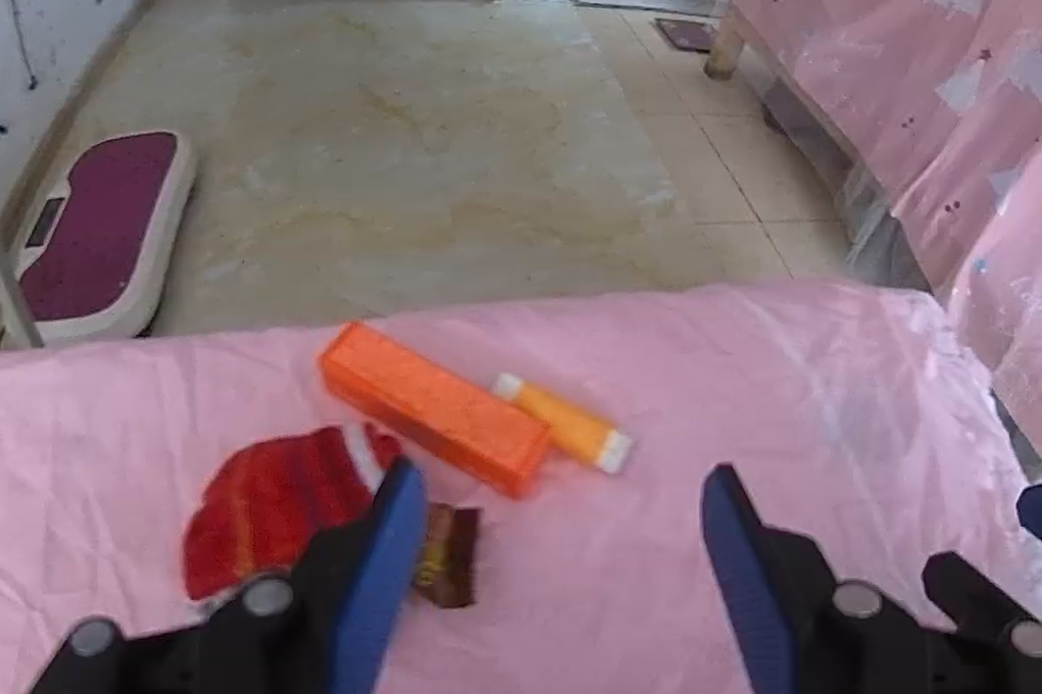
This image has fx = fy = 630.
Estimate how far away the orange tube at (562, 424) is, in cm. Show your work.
Real span ~ 5.6 cm
Endpoints: (494, 390), (627, 457)
Span in pixels = sqrt((627 - 494)**2 + (457 - 390)**2) = 149 px
Distance = focal length * real span / span in pixels = 630 * 5.6 / 149 = 23.7 cm
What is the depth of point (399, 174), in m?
1.48
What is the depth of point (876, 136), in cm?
135.5
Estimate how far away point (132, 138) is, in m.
1.24
